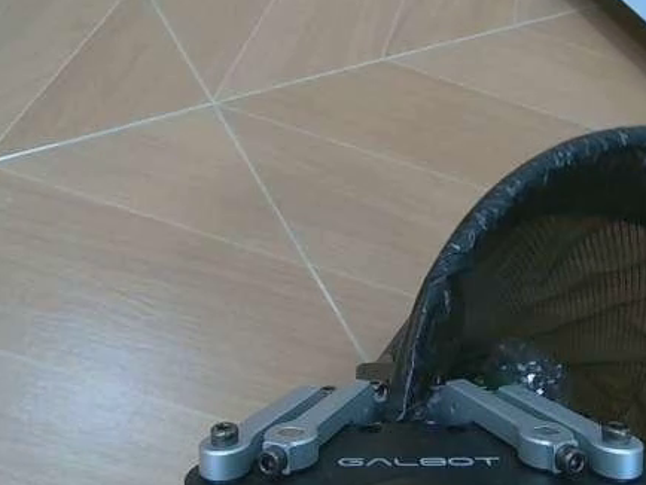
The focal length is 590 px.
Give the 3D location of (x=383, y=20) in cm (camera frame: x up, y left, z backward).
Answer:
(26.0, -7.1, -68.1)

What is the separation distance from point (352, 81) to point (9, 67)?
1.059 ft

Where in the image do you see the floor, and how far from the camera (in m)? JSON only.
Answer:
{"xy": [115, 216], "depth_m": 0.488}

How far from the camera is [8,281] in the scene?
1.456 ft

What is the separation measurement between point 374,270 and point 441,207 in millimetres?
99

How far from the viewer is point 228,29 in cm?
63.3

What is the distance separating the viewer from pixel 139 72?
579 mm

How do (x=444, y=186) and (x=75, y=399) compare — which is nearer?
(x=75, y=399)

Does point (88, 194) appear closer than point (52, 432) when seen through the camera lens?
No

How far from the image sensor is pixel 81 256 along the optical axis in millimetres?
463

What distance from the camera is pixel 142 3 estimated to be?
0.634m

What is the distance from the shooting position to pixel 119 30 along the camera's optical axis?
23.86 inches

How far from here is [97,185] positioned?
501mm

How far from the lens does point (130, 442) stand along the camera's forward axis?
0.394m

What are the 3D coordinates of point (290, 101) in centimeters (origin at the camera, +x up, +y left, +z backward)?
(14.0, 3.1, -58.7)

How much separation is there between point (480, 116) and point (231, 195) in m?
0.282

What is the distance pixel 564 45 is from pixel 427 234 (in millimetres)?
365

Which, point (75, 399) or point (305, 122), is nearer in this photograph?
point (75, 399)
